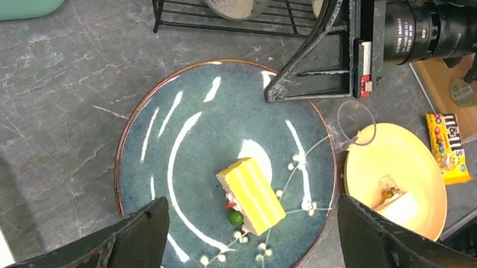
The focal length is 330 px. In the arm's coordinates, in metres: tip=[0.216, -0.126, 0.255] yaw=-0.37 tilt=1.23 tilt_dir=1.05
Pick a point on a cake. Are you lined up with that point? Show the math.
Cake: pixel (245, 184)
Where the gripper would land if it went straight down: (183, 238)
Offset right in the picture ≈ 0.047 m
Offset up in the picture ≈ 0.046 m
Picture right, in the arm's axes = (cos(yaw), sin(yaw)) = (cos(-0.37), sin(-0.37)) = (0.932, -0.362)
Picture up, in the arm's axes = (-sin(yaw), cos(yaw)) = (0.362, 0.932)
Move = offset right × picture right + offset up × picture up = 0.047 × (0.932, -0.362) + 0.046 × (0.362, 0.932) = (0.060, 0.026) m
Goal = tip + move = (0.216, -0.126) + (0.060, 0.026) = (0.276, -0.100) m
Length of the move = √(0.060² + 0.026²) = 0.065 m
Lined up (within 0.02 m)? 0.065 ≥ 0.02, so no
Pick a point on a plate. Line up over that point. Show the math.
Plate: pixel (205, 118)
Where the gripper would land if it went straight down: (183, 238)
Offset right in the picture ≈ 0.009 m
Offset up in the picture ≈ 0.105 m
Picture right, in the arm's axes = (cos(yaw), sin(yaw)) = (cos(-0.37), sin(-0.37)) = (0.932, -0.362)
Picture up, in the arm's axes = (-sin(yaw), cos(yaw)) = (0.362, 0.932)
Move = offset right × picture right + offset up × picture up = 0.009 × (0.932, -0.362) + 0.105 × (0.362, 0.932) = (0.046, 0.095) m
Goal = tip + move = (0.216, -0.126) + (0.046, 0.095) = (0.262, -0.031) m
Length of the move = √(0.046² + 0.095²) = 0.106 m
Lined up before the move (within 0.02 m)? 0.106 ≥ 0.02, so no
